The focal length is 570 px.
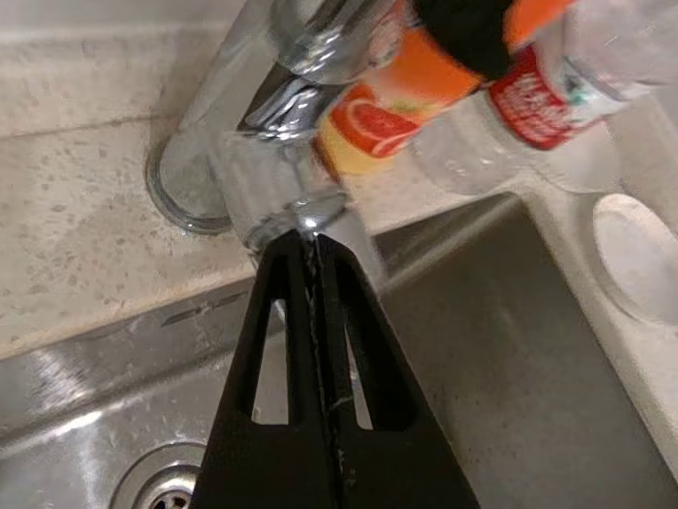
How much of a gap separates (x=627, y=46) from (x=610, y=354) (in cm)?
21.8

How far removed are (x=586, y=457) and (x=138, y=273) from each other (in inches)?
14.42

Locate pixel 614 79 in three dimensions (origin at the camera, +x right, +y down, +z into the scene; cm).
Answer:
(12.2, -7.8, 28.0)

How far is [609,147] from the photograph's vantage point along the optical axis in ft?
1.531

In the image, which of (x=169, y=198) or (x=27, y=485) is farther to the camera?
(x=27, y=485)

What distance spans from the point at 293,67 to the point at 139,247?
0.106 metres

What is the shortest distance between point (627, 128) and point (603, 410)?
212 millimetres

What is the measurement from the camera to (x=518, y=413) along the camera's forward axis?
1.572 feet

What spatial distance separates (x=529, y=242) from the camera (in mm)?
428

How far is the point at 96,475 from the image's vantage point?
1.250 ft

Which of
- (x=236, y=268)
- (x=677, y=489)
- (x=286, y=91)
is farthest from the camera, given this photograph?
(x=677, y=489)

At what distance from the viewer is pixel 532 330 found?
448 millimetres

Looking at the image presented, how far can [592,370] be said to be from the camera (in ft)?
1.387

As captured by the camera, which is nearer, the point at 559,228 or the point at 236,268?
the point at 236,268

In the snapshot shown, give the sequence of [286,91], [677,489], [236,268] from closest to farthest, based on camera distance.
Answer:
[286,91] → [236,268] → [677,489]

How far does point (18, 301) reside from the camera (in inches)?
8.01

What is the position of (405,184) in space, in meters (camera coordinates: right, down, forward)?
(0.036, -0.040, 0.341)

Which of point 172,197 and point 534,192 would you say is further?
point 534,192

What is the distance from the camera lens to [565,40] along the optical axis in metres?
0.278

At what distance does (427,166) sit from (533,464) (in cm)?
27.7

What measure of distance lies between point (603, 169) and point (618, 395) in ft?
0.536

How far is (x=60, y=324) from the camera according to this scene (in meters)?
0.209

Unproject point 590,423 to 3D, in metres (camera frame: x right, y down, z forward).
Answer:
(0.178, 0.122, 0.434)
